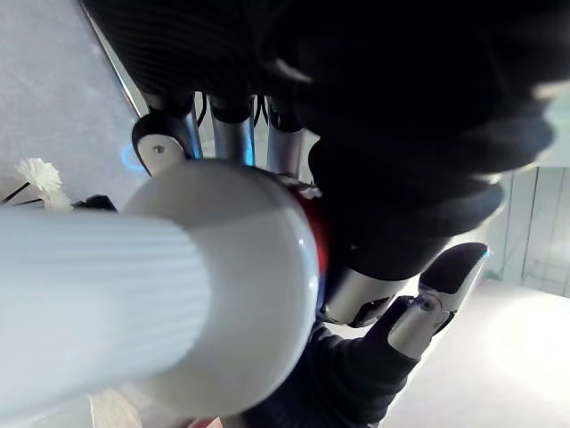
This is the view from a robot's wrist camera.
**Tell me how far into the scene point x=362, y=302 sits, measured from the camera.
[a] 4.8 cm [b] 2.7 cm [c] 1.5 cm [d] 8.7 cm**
[d]

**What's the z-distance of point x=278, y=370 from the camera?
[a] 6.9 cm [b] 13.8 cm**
[a]

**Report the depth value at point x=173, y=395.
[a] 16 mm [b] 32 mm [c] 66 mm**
[c]

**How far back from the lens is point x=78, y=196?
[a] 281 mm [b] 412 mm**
[b]

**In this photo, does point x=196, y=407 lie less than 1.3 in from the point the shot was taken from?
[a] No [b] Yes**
[a]

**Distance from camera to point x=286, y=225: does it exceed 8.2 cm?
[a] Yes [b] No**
[b]

